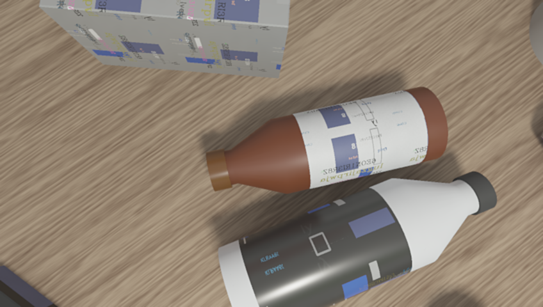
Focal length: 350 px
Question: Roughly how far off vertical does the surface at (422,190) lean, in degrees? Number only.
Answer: 42

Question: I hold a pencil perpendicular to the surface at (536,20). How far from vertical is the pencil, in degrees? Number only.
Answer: 88

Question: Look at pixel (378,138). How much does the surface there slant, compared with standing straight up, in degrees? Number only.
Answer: 78

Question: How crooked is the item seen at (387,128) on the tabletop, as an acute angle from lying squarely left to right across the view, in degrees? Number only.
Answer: 13

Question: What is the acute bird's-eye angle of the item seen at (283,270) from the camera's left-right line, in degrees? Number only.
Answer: 21

